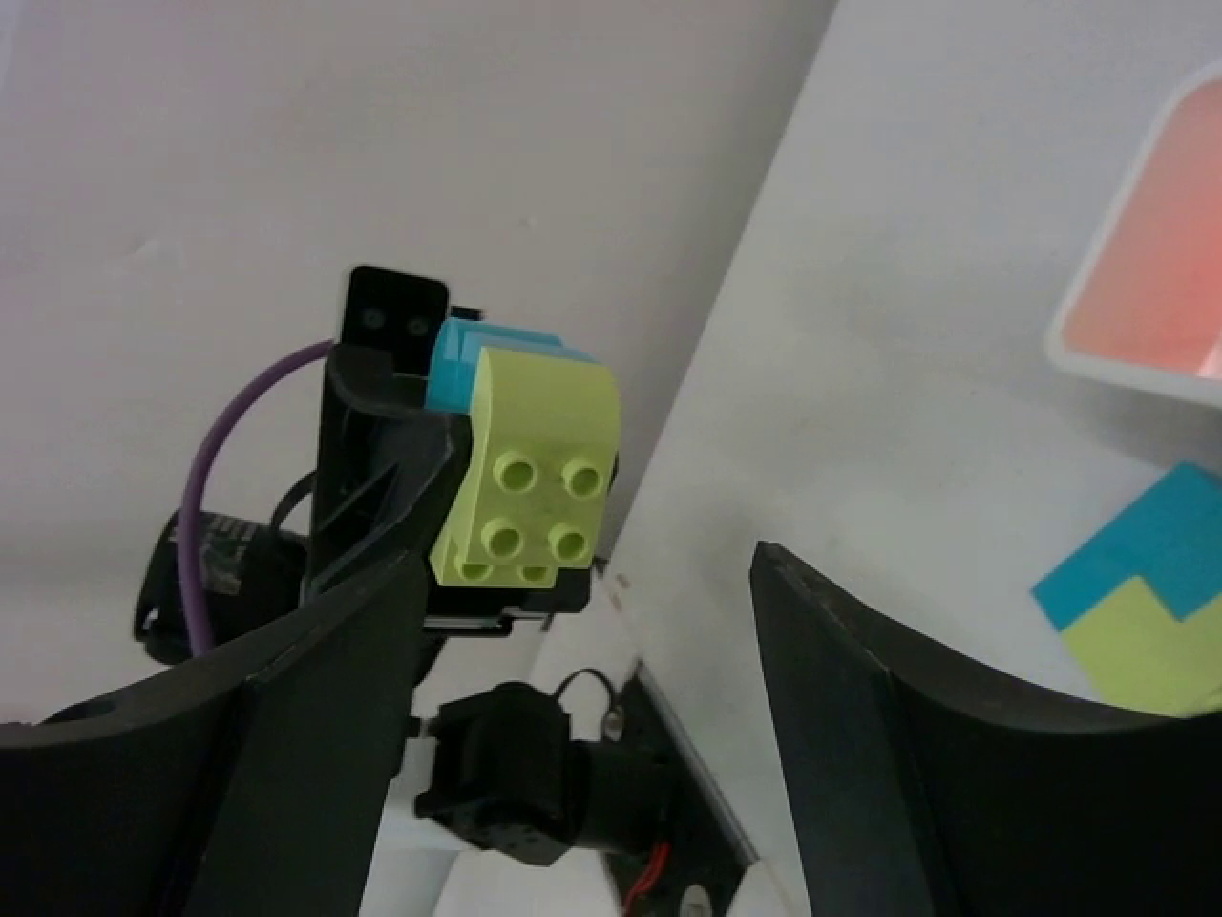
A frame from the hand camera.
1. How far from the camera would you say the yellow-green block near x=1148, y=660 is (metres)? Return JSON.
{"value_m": 0.215}
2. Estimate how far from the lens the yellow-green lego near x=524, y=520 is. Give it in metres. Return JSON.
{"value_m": 0.176}
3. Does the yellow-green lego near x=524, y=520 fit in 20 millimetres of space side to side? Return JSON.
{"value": false}
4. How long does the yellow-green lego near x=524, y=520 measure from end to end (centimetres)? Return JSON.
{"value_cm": 5.7}
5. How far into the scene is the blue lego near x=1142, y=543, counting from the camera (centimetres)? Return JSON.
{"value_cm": 22.7}
